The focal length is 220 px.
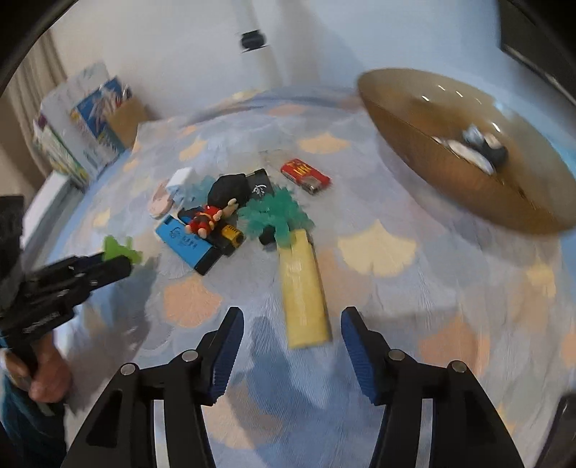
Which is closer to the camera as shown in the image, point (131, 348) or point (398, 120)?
point (398, 120)

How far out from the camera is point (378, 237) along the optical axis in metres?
0.152

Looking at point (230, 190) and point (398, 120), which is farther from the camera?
point (230, 190)

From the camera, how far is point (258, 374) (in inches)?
4.65

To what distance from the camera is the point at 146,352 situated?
135mm

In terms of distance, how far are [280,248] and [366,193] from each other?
0.296ft

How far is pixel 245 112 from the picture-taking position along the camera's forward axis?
279 mm

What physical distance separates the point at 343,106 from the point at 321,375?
1.018ft

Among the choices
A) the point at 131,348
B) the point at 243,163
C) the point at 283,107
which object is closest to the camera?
the point at 131,348

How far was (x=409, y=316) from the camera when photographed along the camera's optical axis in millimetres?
118

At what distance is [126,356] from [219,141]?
0.267 meters

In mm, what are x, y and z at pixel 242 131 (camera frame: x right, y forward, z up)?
(-62, 248, 155)

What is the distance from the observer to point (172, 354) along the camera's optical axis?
0.132m

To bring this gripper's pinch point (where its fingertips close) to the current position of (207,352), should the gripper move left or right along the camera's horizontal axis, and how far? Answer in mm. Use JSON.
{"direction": "left", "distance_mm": 34}

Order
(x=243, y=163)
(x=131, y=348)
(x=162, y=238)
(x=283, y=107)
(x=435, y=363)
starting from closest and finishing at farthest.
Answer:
(x=435, y=363), (x=131, y=348), (x=162, y=238), (x=243, y=163), (x=283, y=107)

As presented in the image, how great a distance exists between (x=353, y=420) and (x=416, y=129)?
165 mm

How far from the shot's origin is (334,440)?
0.290ft

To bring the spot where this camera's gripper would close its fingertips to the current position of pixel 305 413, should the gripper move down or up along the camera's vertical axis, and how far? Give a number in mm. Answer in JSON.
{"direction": "down", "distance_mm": 53}

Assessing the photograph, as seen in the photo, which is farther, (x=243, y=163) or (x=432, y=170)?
(x=243, y=163)

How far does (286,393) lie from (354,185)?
6.67 inches

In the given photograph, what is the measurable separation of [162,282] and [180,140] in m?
0.272

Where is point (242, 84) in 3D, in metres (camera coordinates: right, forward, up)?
(-0.093, 0.327, 0.327)

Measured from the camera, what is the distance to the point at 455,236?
0.138 metres

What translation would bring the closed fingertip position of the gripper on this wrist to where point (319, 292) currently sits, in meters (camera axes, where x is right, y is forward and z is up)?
(0.016, 0.003, 0.013)

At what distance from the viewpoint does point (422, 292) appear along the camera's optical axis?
0.407 ft

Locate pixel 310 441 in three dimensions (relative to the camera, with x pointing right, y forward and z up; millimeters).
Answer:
(11, 91, -105)

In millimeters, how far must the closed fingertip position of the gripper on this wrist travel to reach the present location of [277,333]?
15
